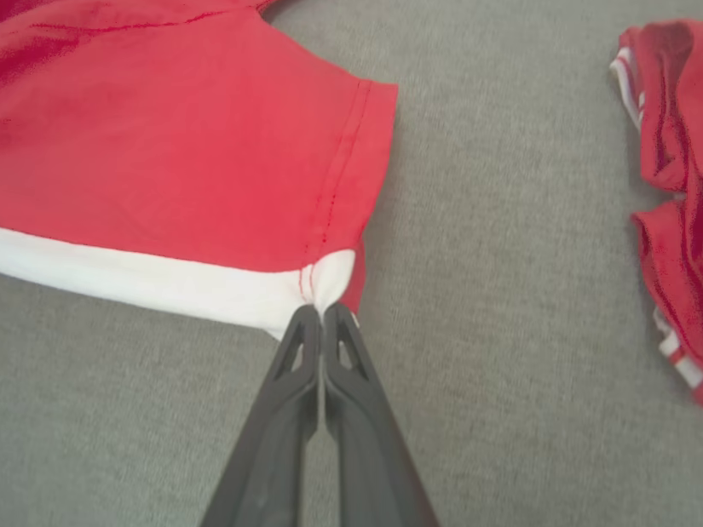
distance camera pixel (93, 209)
Options: 5.5 centimeters | 8.5 centimeters | 13.2 centimeters | 20.5 centimeters
20.5 centimeters
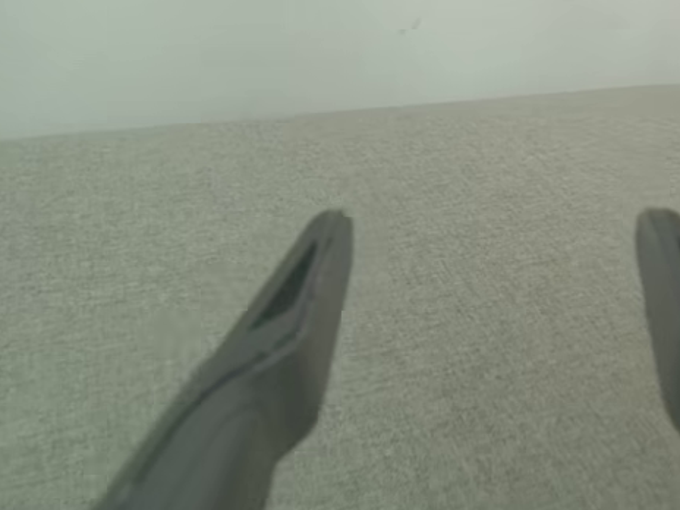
distance camera pixel (120, 239)
Options: 26.3 centimeters | 6.0 centimeters | 12.6 centimeters
26.3 centimeters
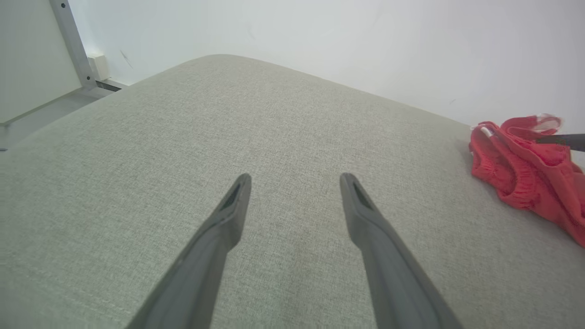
distance camera pixel (470, 241)
Options: 20.8 centimeters | 95.8 centimeters | 9.7 centimeters | 44.7 centimeters
20.8 centimeters
